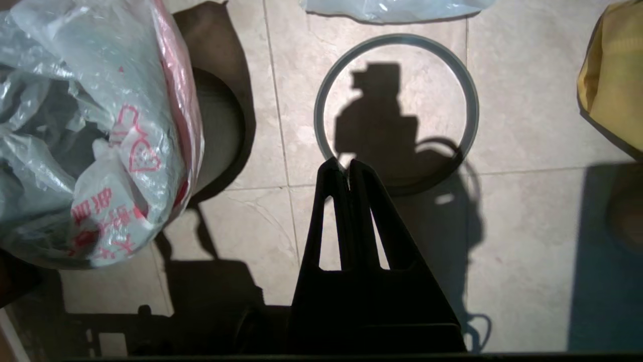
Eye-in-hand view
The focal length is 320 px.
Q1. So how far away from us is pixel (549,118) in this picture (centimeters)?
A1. 48.8 cm

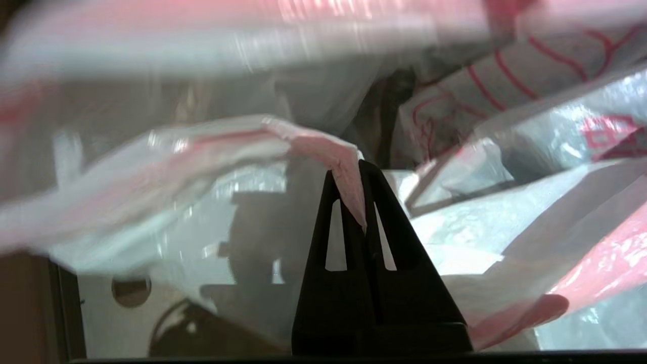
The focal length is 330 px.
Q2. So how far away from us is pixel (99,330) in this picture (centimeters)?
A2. 46.6 cm

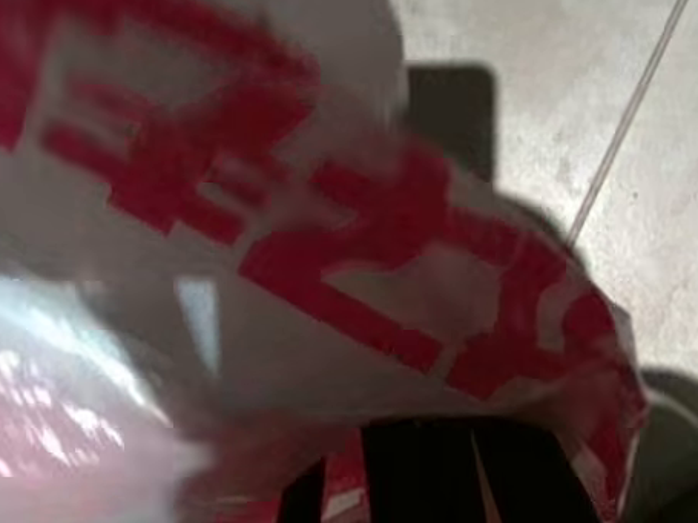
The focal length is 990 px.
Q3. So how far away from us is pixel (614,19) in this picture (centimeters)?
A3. 35.6 cm

